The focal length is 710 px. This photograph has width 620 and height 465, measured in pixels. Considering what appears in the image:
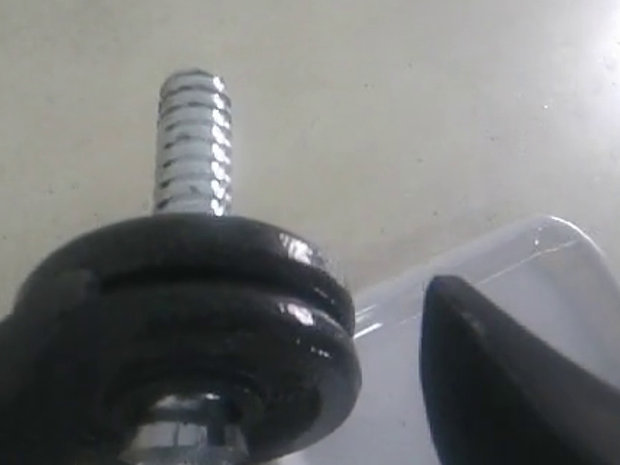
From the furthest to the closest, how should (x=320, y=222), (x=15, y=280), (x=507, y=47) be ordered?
(x=507, y=47), (x=320, y=222), (x=15, y=280)

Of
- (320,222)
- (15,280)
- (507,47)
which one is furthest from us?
(507,47)

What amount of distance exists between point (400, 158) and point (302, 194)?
5.6 centimetres

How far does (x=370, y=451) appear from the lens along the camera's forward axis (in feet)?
0.831

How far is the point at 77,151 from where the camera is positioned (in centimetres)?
25.5

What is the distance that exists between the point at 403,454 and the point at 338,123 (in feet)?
0.444

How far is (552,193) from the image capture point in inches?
13.67

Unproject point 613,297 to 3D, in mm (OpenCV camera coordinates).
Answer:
(135, 28, 331)

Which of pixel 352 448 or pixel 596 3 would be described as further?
pixel 596 3

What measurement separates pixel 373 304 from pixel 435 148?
8.9cm

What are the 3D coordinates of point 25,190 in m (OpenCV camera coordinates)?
(-0.098, -0.014, 0.242)

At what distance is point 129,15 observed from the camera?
0.947 ft

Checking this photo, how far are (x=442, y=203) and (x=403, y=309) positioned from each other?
0.058 m

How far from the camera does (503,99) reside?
36.3 centimetres

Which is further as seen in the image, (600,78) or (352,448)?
(600,78)

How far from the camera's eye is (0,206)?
0.774 feet

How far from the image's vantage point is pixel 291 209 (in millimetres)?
281

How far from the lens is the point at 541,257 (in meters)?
0.325

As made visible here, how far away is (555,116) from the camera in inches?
14.75

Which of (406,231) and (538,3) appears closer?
(406,231)

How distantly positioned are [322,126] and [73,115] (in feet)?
0.341

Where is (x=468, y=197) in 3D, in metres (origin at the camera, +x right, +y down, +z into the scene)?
(0.071, -0.016, 0.324)

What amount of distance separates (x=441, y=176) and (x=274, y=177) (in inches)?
3.24
